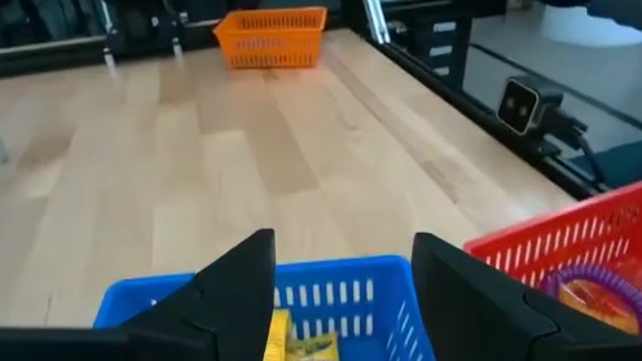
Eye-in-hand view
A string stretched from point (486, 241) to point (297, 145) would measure 228 mm.
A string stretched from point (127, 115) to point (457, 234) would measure 416 mm.
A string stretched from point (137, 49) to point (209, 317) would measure 724 mm.
